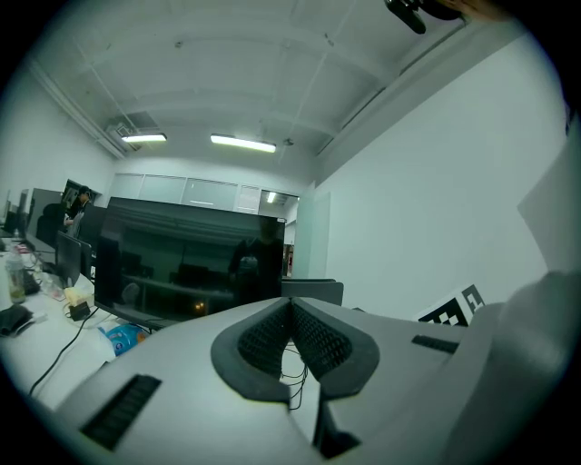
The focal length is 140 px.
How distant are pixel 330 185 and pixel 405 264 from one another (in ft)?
6.737

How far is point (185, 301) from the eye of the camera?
1.021 feet

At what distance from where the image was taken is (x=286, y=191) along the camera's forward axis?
3600 mm

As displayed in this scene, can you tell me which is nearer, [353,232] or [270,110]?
[353,232]

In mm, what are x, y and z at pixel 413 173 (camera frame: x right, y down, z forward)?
(1293, -625, 1102)

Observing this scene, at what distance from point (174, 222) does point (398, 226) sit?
1.778 metres

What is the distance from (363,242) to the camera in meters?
1.748

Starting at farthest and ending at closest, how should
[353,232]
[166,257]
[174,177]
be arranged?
[174,177] → [353,232] → [166,257]

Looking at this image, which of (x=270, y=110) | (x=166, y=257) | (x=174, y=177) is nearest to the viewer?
(x=166, y=257)

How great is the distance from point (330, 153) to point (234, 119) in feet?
8.773

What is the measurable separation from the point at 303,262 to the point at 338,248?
3.159 feet

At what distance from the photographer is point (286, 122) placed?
2791 millimetres

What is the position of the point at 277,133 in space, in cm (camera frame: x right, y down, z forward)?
(-36.9, -262.2, 316.6)

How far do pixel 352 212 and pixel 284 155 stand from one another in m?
2.776

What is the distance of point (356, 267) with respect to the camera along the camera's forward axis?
1804 millimetres

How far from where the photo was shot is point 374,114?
77.26 inches

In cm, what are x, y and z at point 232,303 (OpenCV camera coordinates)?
(-16.9, 20.9, 35.4)

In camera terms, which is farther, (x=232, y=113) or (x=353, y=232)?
(x=232, y=113)

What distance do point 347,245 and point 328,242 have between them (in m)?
0.541

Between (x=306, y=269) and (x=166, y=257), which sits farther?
(x=306, y=269)

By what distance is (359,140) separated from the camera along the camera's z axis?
2.408m

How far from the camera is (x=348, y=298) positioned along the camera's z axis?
182.7 cm

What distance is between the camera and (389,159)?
138.9 centimetres
